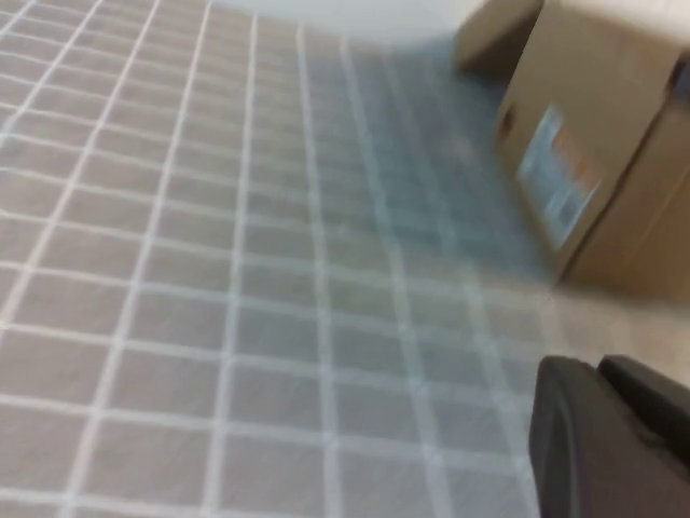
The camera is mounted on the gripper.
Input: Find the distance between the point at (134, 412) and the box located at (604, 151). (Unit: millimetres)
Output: 325 mm
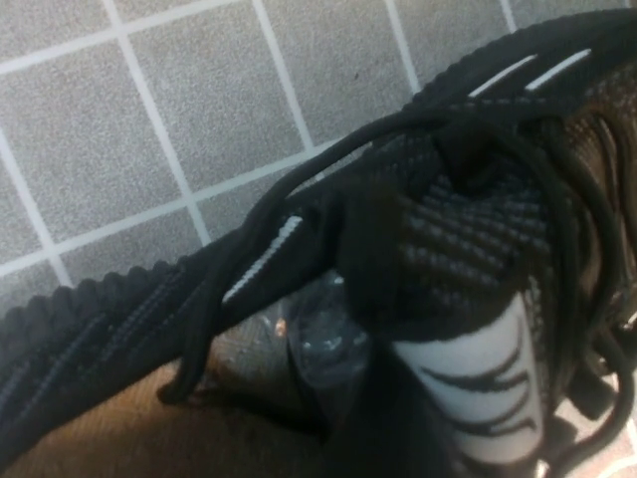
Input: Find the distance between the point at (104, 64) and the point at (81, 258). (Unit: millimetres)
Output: 52 mm
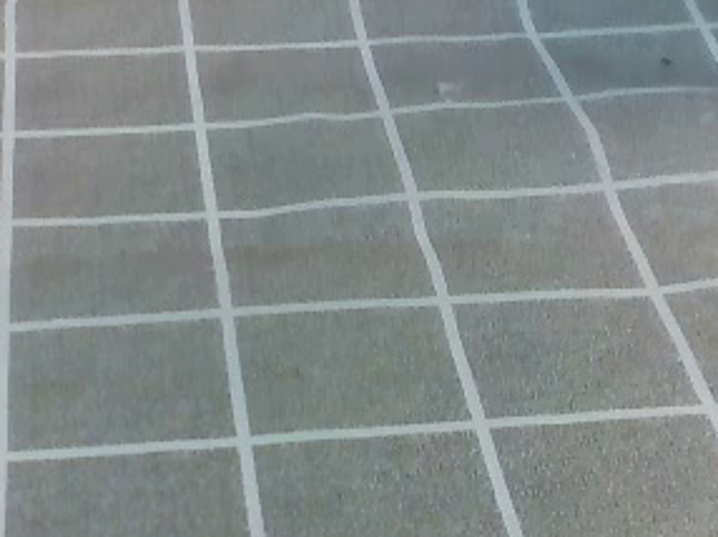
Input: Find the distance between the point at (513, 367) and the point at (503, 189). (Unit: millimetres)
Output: 67 mm
